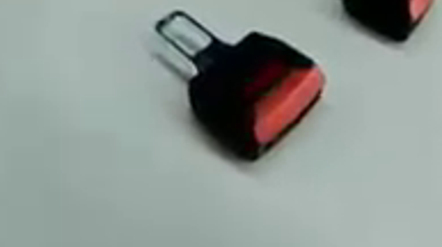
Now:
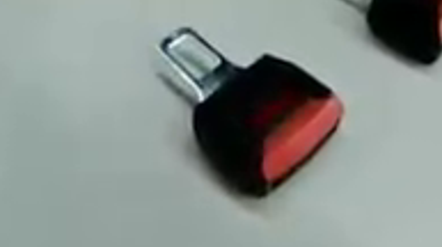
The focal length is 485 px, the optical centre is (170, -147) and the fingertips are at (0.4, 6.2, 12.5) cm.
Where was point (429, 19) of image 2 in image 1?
[400, 1]
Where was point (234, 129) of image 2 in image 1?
[227, 99]
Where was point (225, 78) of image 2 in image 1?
[216, 55]
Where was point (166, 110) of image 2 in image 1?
[161, 86]
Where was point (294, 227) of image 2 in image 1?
[285, 189]
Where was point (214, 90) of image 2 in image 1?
[206, 65]
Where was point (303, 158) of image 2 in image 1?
[291, 123]
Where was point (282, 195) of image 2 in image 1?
[273, 157]
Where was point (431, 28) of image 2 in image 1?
[402, 9]
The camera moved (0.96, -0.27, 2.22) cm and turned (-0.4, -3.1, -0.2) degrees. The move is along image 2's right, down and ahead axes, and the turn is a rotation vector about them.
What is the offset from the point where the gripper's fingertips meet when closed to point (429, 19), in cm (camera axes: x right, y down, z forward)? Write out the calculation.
Same point in image 1: (400, 1)
Lens distortion: too large to triangulate
Depth ≈ 19.2 cm
Right of the camera ≈ 12.0 cm
Down from the camera ≈ 7.7 cm
From the fingertips = (right, down, depth) - fingertips = (12.0, 7.7, 19.2) - (0.4, 6.2, 12.5) = (11.6, 1.5, 6.7) cm
Would the fingertips close on that exact spot? no
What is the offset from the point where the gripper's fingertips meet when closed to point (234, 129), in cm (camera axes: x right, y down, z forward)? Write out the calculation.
Same point in image 1: (227, 99)
Lens distortion: too large to triangulate
Depth ≈ 15.9 cm
Right of the camera ≈ 2.4 cm
Down from the camera ≈ 10.4 cm
From the fingertips = (right, down, depth) - fingertips = (2.4, 10.4, 15.9) - (0.4, 6.2, 12.5) = (2.0, 4.2, 3.4) cm
Would the fingertips close on that exact spot? no
